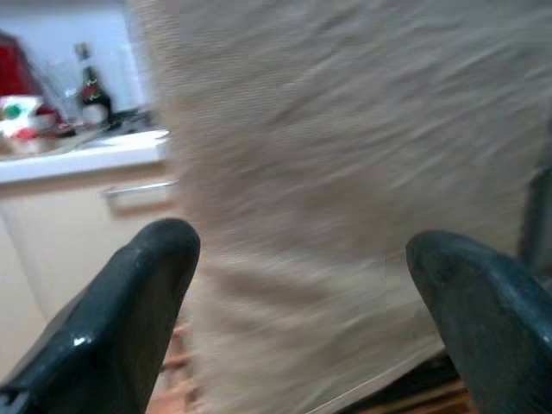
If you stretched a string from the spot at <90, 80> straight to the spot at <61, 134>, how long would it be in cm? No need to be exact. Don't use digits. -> Twenty-one centimetres.
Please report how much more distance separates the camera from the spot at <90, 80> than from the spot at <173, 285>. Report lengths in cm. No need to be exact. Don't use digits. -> Eighty-two centimetres.
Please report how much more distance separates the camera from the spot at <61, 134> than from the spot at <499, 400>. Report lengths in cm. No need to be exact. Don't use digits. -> Seventy-one centimetres.
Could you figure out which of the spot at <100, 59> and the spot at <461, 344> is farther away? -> The spot at <100, 59>.
